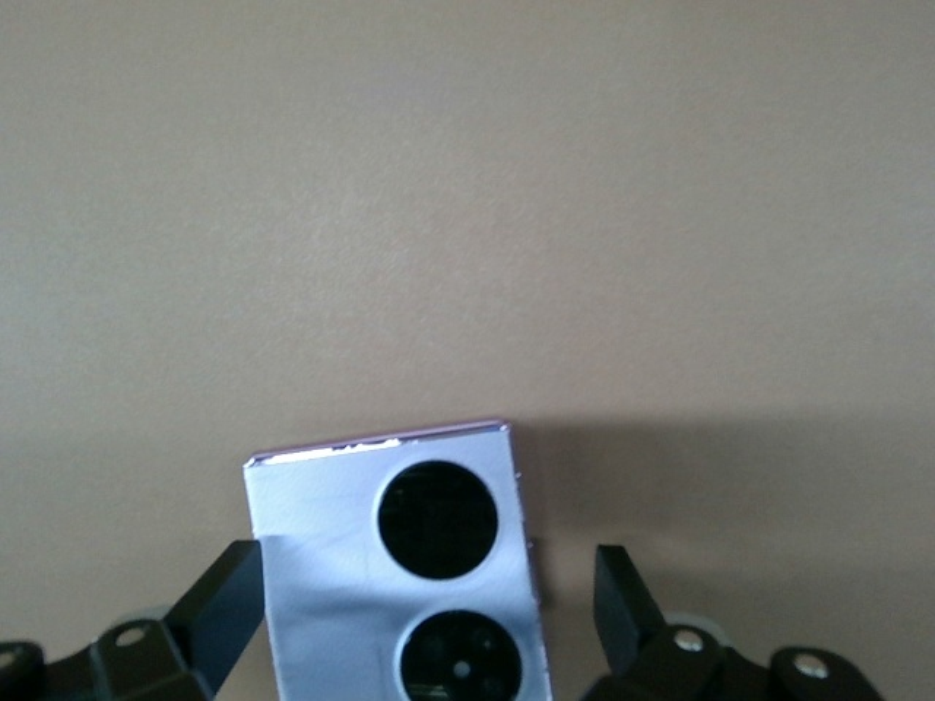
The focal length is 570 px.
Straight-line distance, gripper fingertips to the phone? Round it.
2 cm
